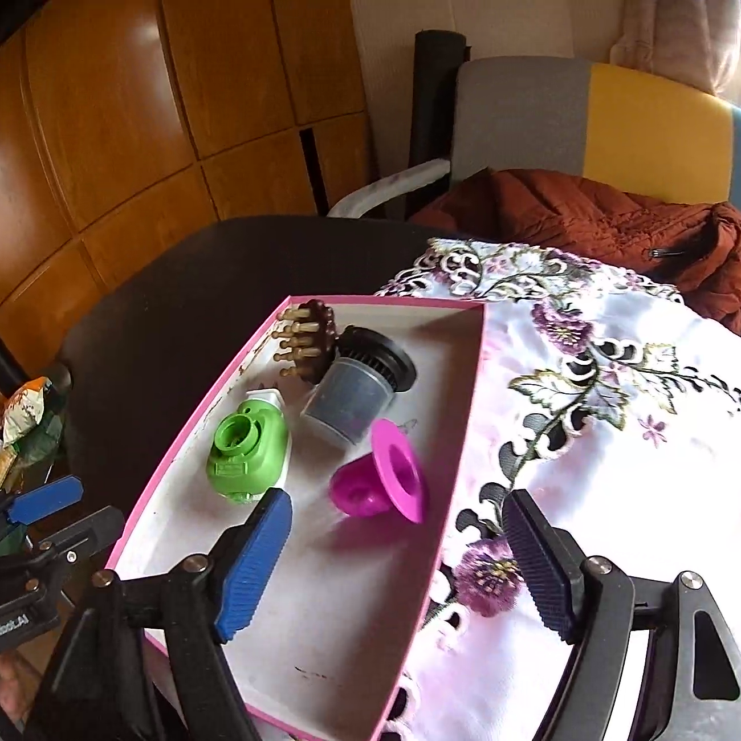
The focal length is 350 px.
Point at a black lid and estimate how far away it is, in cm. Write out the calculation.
Position in the image: (358, 343)
Edges: (343, 332), (415, 380)
Size in pixels = sqrt((415 - 343)**2 + (380 - 332)**2) = 87 px
True size ~ 5.6 cm
Distance = focal length * true size / size in pixels = 350 * 5.6 / 87 = 22.5 cm
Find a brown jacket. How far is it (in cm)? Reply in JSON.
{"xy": [520, 202], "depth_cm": 56.2}
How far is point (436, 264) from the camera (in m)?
0.372
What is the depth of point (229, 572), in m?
0.069
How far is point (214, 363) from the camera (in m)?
0.320
